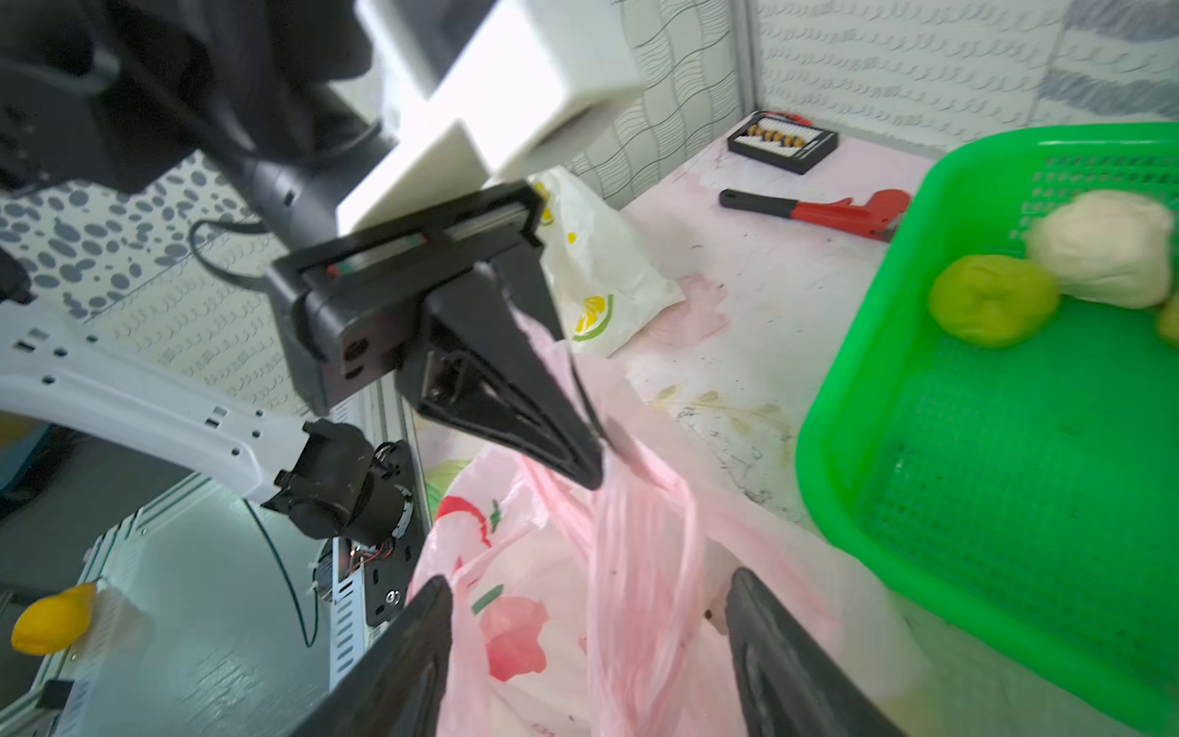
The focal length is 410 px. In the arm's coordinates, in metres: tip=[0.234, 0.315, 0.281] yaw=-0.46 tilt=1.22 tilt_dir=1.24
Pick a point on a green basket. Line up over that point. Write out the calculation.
Green basket: pixel (988, 469)
Going straight down, the gripper lands at: (716, 706)
Gap right in the image ≈ 0.216 m
Gap up in the image ≈ 0.120 m
Image right, in the arm's axes = (cos(yaw), sin(yaw)) = (cos(-0.46), sin(-0.46)) = (0.896, -0.444)
Image up, in the arm's axes = (-sin(yaw), cos(yaw)) = (0.444, 0.896)
Move = gap right × image right + gap up × image up = 0.216 × (0.896, -0.444) + 0.120 × (0.444, 0.896) = (0.247, 0.012) m
Goal = tip + move = (0.234, 0.315) + (0.247, 0.012) = (0.481, 0.327) m
Distance to move = √(0.247² + 0.012²) = 0.247 m
Lined up to begin with (within 0.02 m)? 0.247 ≥ 0.02, so no
